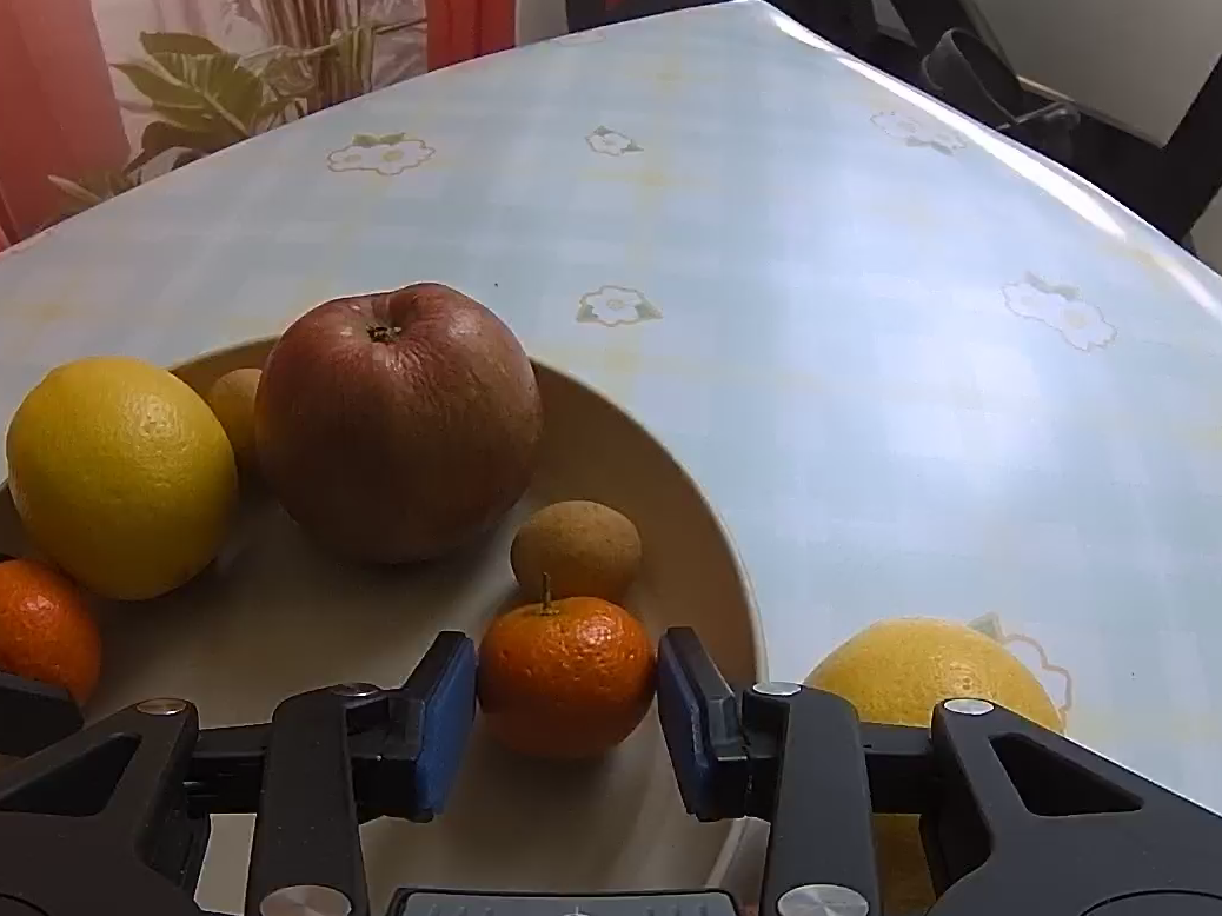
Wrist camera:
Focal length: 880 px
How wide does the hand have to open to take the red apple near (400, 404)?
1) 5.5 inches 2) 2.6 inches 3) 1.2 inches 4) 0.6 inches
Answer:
2
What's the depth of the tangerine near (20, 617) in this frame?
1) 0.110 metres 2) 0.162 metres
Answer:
2
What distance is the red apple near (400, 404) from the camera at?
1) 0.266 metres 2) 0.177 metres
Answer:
2
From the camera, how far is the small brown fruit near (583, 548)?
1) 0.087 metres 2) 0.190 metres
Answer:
2
